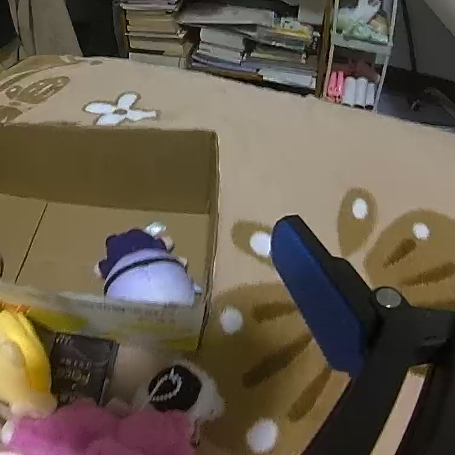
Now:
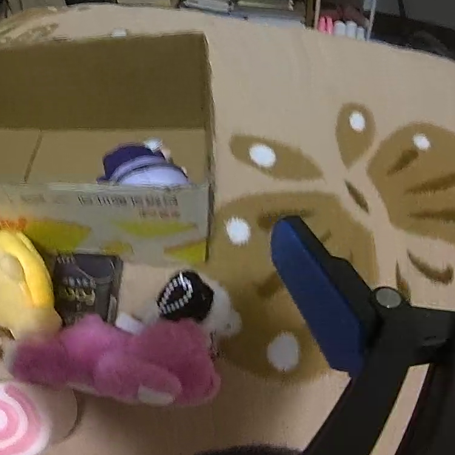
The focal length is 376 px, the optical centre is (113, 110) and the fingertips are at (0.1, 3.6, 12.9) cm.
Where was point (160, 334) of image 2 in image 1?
[147, 424]
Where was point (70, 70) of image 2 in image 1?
[78, 152]
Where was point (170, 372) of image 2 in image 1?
out of view
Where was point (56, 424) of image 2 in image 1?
out of view
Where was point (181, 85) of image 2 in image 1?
[188, 176]
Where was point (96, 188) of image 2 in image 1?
[96, 299]
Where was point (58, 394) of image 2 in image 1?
out of view
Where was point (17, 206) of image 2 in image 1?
[21, 297]
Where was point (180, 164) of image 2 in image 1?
[181, 256]
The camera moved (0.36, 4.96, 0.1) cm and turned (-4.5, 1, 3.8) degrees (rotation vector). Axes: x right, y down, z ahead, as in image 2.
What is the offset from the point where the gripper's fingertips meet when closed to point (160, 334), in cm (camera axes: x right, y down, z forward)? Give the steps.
Match in image 1: (147, 424)
Lens distortion: too large to triangulate
Depth ≈ 17.8 cm
Right of the camera ≈ 2.5 cm
Down from the camera ≈ 12.3 cm
Offset = (right, down, depth) - fingertips = (2.5, 12.3, 17.8) - (0.1, 3.6, 12.9) = (2.4, 8.7, 4.9) cm
If I closed now, would that point be between the fingertips? no
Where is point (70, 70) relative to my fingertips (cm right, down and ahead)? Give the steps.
Match in image 1: (78, 152)
Lens distortion: small
Corrected for the turn = (78, 152) rotated by (4.5, -1, -3.8) degrees = (73, 125)
Disparity in y = 125 - 70 = 55 px
Pixels from centre = 125 - 110 = 15 px
Depth = (focal length * move down - pixels from centre * move ahead) / disparity = (376 * 4.96 - 15 * 0.1) / 55 = (1864.96 - 1.5) / 55 = 1863.46 / 55 = 33.9 cm
Right of the camera = (x - centre x) * depth / focal length = (70 - 113) * 33.9 / 376 = -3.9 cm
Down from the camera = (y - centre y) * depth / focal length = (70 - 110) * 33.9 / 376 = -3.6 cm
Offset = (right, down, depth) - fingertips = (-3.9, -3.6, 33.9) - (0.1, 3.6, 12.9) = (-4.0, -7.2, 21.0) cm
If I closed now, would that point be between the fingertips? no
